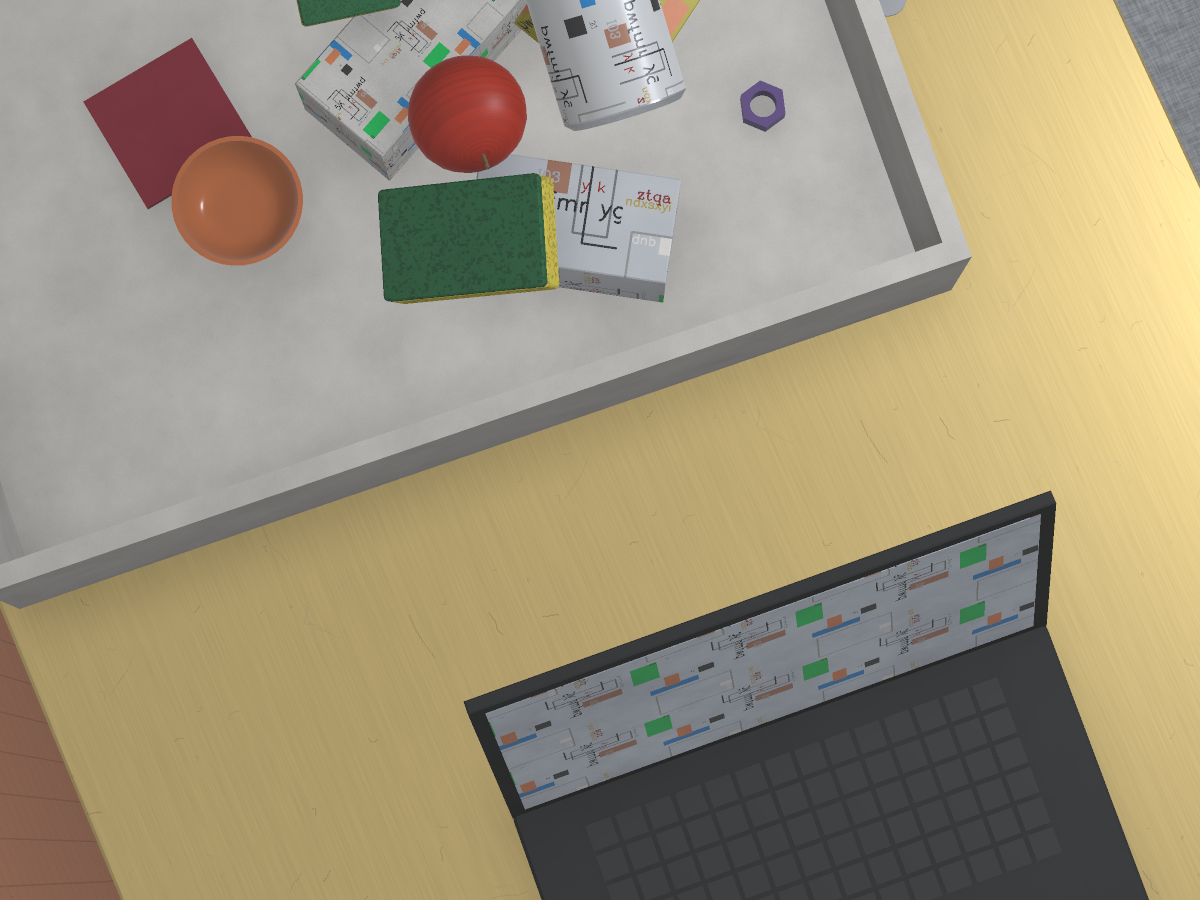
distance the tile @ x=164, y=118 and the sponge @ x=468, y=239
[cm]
Estimated: 23 cm.
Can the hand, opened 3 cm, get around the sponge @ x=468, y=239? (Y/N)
N.
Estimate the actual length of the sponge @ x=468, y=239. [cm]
Best guess, 11 cm.
